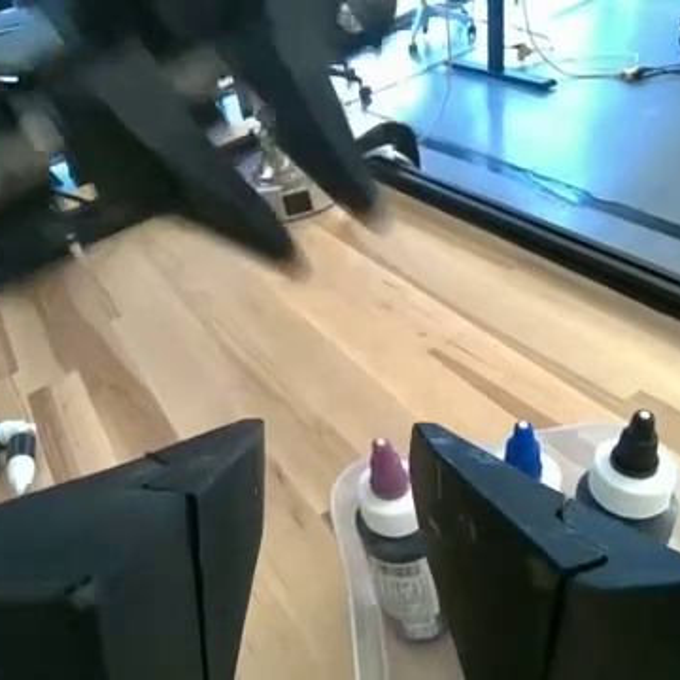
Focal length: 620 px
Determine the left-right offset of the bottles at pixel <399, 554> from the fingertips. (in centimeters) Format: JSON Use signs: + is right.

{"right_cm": 3}

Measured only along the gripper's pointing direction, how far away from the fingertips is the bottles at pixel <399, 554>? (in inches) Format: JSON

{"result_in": 4}

